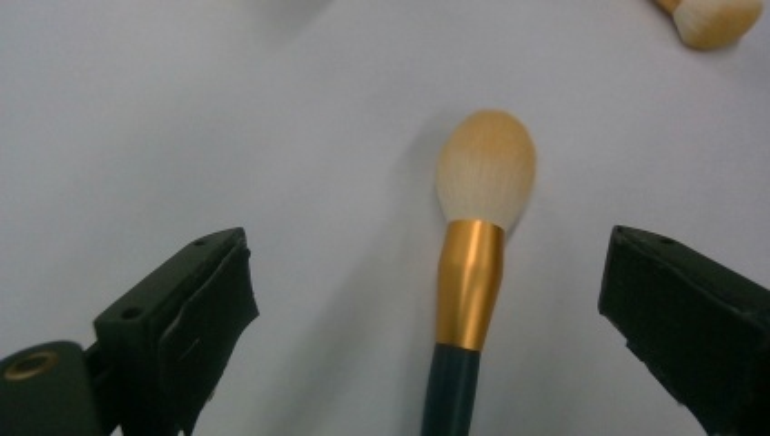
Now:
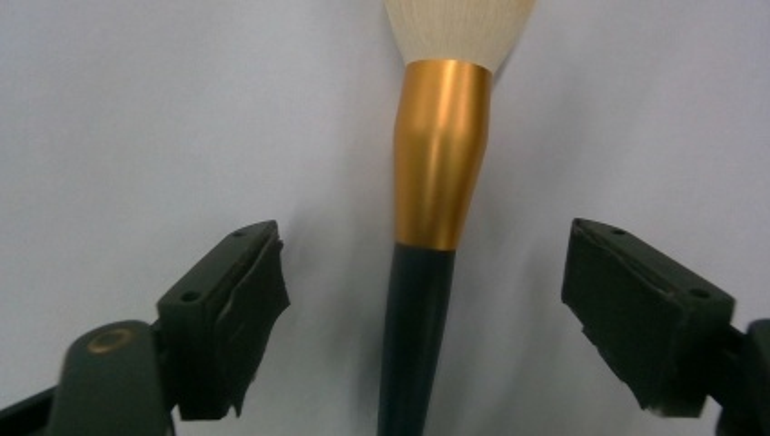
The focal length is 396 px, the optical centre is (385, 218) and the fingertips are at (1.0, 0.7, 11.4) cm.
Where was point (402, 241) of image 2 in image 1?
[440, 341]
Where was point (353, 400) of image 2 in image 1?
out of view
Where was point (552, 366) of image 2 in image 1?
out of view
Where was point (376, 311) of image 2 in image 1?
[420, 394]
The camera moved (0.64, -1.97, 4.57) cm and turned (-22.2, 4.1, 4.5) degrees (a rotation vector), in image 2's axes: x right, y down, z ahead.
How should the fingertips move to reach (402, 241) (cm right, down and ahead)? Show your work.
In image 1: (440, 341)
Lens distortion: small
Without the rotation = (440, 341) rotated by (22.2, -4.1, -4.5) degrees = (413, 180)
Disparity in y = 180 - 241 = -61 px
Pixels from centre = 180 - 218 = -38 px
Depth = (focal length · move down - pixels from centre · move ahead) / disparity = (396 · (-1.97) - (-38) · 4.57) / (-61) = (-780.12 - (-173.66)) / (-61) = -606.46 / (-61) = 9.9 cm
Right of the camera = (x - centre x) · depth / focal length = (402 - 385) · 9.9 / 396 = 0.4 cm
Down from the camera = (y - centre y) · depth / focal length = (241 - 218) · 9.9 / 396 = 0.6 cm
From the fingertips = (right, down, depth) - fingertips = (0.4, 0.6, 9.9) - (1.0, 0.7, 11.4) = (-0.6, -0.1, -1.5) cm
Between the fingers? yes
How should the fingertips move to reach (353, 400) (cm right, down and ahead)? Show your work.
In image 1: out of view, so can't triangulate
Estimated depth ≈ 12.1 cm
Right of the camera = (x - centre x) · depth / focal length = (353 - 385) · 12.1 / 396 = -1.0 cm
Down from the camera = (y - centre y) · depth / focal length = (400 - 218) · 12.1 / 396 = 5.6 cm
From the fingertips = (right, down, depth) - fingertips = (-1.0, 5.6, 12.1) - (1.0, 0.7, 11.4) = (-2.0, 4.9, 0.7) cm
Between the fingers? no
